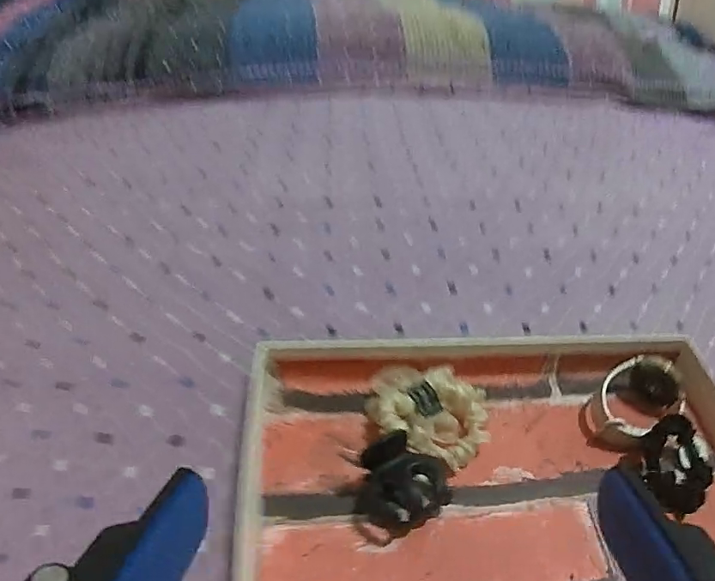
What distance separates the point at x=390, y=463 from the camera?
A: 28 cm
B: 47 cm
A: 28 cm
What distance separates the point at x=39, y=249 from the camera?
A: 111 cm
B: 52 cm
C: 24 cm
B: 52 cm
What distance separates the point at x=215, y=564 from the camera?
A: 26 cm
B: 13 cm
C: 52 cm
A: 26 cm
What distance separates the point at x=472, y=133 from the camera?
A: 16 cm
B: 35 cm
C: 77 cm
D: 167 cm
C: 77 cm
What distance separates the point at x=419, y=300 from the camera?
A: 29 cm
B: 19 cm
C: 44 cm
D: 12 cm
C: 44 cm
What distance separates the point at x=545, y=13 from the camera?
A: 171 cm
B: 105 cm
B: 105 cm
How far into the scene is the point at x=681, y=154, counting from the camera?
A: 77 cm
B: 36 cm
A: 77 cm
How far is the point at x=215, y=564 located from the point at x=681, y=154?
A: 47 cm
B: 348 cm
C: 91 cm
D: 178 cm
C: 91 cm
